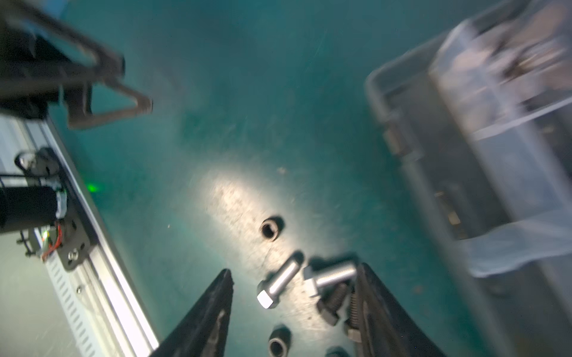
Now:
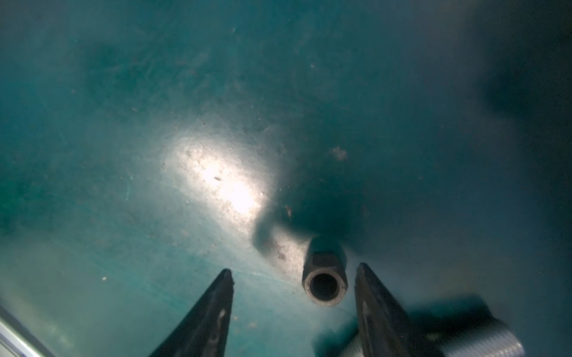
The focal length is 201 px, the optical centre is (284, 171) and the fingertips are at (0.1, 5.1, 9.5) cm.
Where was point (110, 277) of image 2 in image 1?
[171, 225]
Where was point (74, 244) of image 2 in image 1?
[159, 206]
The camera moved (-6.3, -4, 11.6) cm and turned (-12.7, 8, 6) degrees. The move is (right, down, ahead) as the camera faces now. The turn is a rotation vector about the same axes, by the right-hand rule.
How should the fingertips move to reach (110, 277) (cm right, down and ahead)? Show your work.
Same point in image 1: (171, 225)
Lens distortion: small
Corrected for the turn = (171, 225) rotated by (12.7, -8, -6) degrees = (141, 195)
Parallax in y = 195 − 277 = -82 px
Pixels from centre = 195 − 171 = 24 px
Depth = (focal length × move down − pixels from centre × move ahead) ÷ parallax = (201 × (-4) − 24 × 11.6) ÷ (-82) = (-804 − 278.4) ÷ (-82) = -1082.4 ÷ (-82) = 13.2 cm
Right of the camera ≈ -11.5 cm
Down from the camera ≈ 6.5 cm
From the fingertips = (right, down, depth) − fingertips = (-11.5, 6.5, 13.2) − (0.1, 5.1, 9.5) = (-11.6, 1.4, 3.7) cm
Between the fingers? no
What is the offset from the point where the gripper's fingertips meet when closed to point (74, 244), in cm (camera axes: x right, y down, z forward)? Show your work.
Same point in image 1: (159, 206)
Lens distortion: small
Corrected for the turn = (159, 206) rotated by (12.7, -8, -6) degrees = (122, 178)
Parallax in y = 178 − 244 = -66 px
Pixels from centre = 178 − 171 = 7 px
Depth = (focal length × move down − pixels from centre × move ahead) ÷ parallax = (201 × (-4) − 7 × 11.6) ÷ (-66) = (-804 − 81.2) ÷ (-66) = -885.2 ÷ (-66) = 13.4 cm
Right of the camera ≈ -14.1 cm
Down from the camera ≈ 4.6 cm
From the fingertips = (right, down, depth) − fingertips = (-14.1, 4.6, 13.4) − (0.1, 5.1, 9.5) = (-14.2, -0.5, 3.9) cm
Between the fingers? no
